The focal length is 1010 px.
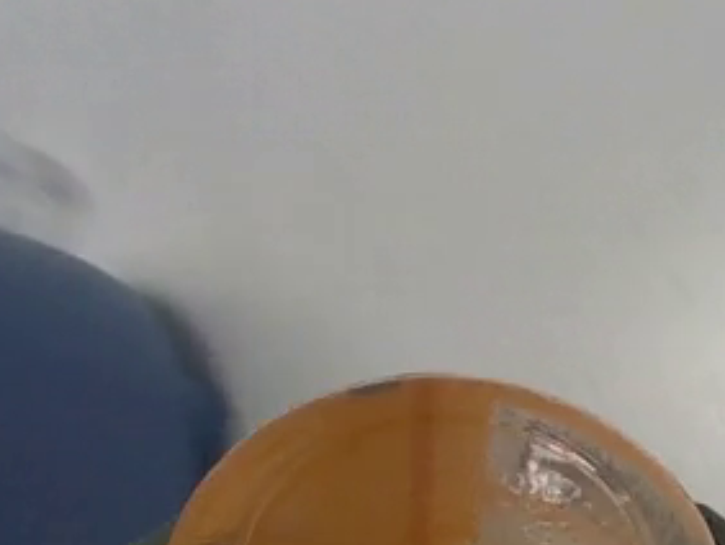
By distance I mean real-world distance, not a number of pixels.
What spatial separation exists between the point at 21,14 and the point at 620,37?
40.2cm

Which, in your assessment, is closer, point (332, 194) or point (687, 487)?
point (687, 487)

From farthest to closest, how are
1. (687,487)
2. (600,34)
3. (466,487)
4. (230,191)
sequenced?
(230,191)
(600,34)
(687,487)
(466,487)

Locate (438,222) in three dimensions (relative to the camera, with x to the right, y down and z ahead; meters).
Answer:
(0.031, -0.019, 0.406)

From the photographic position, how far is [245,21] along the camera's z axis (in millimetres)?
509

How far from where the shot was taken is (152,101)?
0.543 meters

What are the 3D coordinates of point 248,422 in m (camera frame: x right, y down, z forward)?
(-0.050, 0.067, 0.449)

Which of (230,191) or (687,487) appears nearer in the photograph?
(687,487)

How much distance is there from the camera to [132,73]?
1.837ft

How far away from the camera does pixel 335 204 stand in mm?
445

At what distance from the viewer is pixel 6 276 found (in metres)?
0.400

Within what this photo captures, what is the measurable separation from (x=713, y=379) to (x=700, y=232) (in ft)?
0.165

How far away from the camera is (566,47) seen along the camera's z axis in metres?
0.385

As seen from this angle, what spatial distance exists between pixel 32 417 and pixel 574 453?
29.4cm

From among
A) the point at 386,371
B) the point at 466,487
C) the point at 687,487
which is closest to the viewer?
the point at 466,487

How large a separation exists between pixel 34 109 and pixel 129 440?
0.916ft

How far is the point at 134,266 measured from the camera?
52.4cm

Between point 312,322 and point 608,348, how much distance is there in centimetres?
14.1

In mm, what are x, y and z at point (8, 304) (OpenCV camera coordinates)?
(-128, 13, 389)

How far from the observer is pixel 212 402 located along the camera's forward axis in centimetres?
44.8

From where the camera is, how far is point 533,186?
1.247 ft

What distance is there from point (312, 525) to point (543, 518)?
0.025 meters

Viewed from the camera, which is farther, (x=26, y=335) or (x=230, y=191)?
(x=230, y=191)
